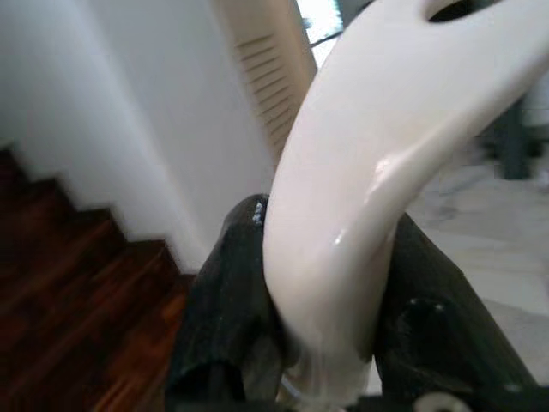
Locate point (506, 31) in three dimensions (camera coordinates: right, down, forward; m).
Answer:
(0.047, -0.034, 0.070)

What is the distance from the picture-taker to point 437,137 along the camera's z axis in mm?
77

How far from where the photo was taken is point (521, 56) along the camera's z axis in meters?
0.07

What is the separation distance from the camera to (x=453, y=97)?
0.07 metres

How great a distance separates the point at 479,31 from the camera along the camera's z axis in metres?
0.07

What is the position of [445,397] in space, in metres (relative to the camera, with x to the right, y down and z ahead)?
(0.046, 0.053, 0.093)

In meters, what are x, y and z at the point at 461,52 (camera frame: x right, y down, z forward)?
(0.040, -0.032, 0.075)

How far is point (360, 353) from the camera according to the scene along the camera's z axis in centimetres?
7.1

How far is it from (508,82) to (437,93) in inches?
0.52

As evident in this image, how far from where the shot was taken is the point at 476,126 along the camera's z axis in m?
0.07

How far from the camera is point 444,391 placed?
0.09 m

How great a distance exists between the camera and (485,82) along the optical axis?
7.2 cm

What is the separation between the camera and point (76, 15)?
824mm
